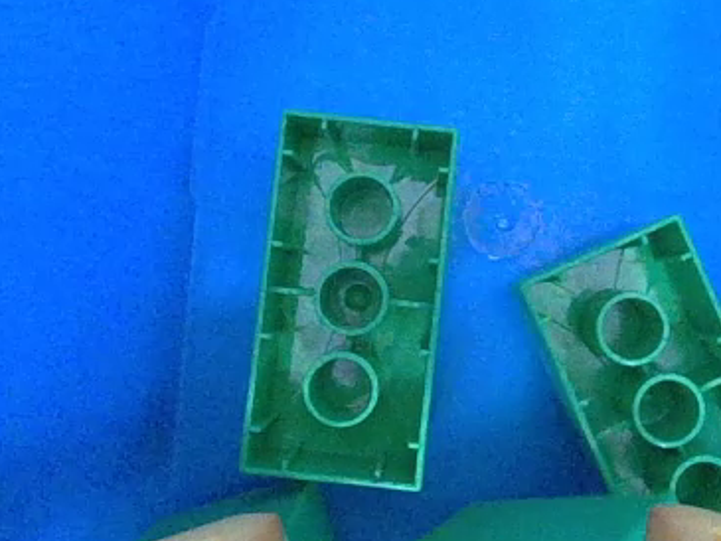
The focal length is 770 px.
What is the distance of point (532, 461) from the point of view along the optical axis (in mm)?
154

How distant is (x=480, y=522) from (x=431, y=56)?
3.65 inches

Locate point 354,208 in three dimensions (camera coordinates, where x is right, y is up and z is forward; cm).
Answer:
(-0.1, 1.2, 14.4)

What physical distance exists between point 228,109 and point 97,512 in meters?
0.08

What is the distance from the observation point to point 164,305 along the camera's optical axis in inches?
5.86

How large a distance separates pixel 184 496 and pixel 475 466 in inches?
2.27

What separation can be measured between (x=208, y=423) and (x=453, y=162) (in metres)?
0.07

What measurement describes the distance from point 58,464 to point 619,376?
9.6 centimetres

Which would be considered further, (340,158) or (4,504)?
(340,158)

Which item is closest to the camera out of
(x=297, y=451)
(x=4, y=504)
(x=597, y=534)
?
(x=4, y=504)

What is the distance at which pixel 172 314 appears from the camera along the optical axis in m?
0.15

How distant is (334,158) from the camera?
0.478 ft

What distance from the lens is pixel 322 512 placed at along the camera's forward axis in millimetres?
151

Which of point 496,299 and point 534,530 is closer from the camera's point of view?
point 534,530

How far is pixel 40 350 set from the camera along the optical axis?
4.16 inches

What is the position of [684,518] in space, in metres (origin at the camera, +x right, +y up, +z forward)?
(0.036, -0.028, 0.082)

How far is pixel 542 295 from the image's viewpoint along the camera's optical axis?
0.15 m

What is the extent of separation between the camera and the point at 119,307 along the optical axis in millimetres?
129

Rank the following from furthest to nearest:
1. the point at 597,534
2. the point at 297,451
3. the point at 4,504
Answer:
the point at 297,451
the point at 597,534
the point at 4,504

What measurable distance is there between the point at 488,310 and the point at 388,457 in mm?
36

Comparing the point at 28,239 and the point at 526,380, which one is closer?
the point at 28,239

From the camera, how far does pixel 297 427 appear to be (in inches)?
5.77

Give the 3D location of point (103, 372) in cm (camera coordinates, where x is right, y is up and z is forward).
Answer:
(-3.9, -1.6, 12.5)
